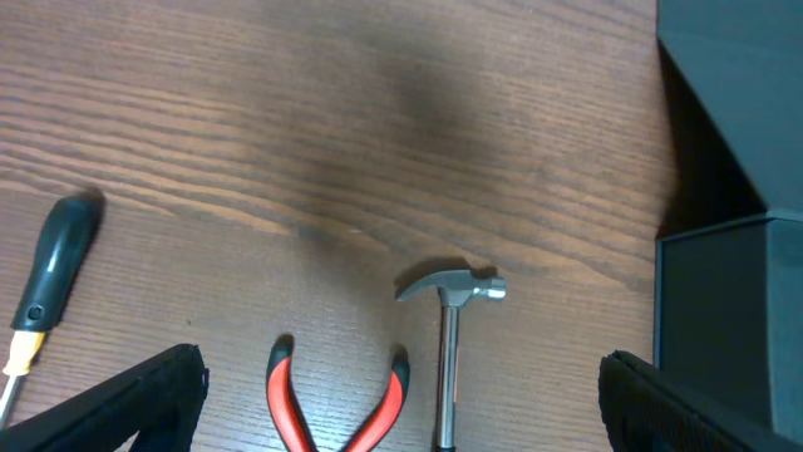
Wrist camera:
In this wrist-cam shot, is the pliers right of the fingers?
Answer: Nope.
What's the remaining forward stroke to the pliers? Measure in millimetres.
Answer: Around 89 mm to go.
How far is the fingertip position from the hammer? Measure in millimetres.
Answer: My estimate: 160 mm.
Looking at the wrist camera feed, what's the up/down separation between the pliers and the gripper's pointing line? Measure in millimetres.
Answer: 117 mm down.
